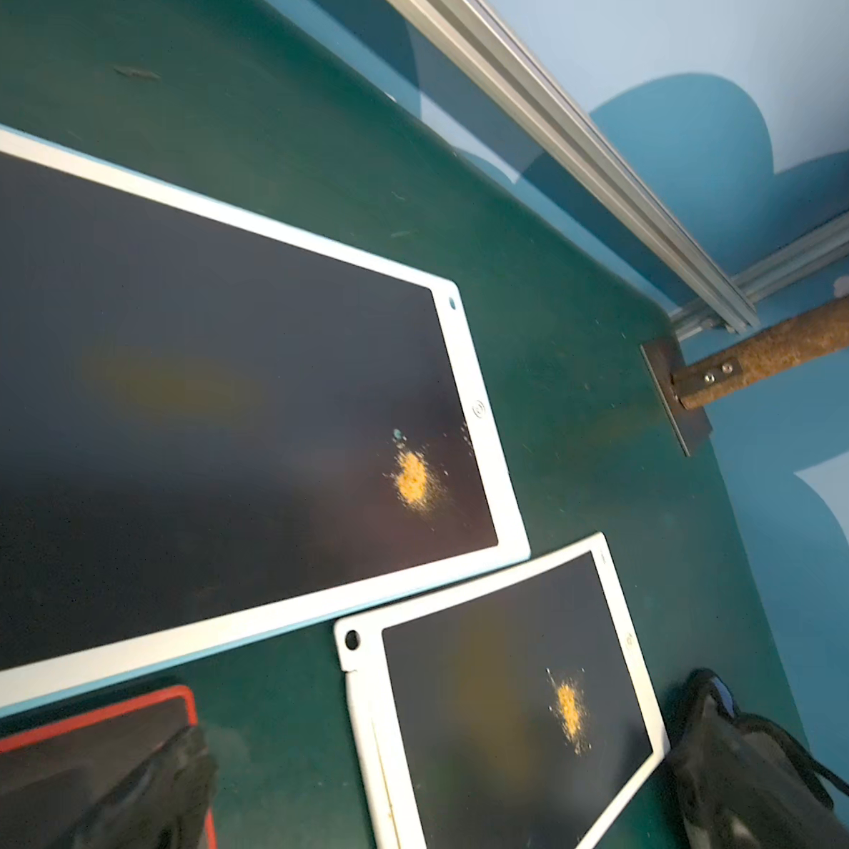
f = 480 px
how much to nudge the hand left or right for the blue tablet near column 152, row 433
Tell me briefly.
10.8 cm left, approximately.
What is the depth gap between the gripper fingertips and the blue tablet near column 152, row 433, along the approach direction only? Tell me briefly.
About 9.5 cm.
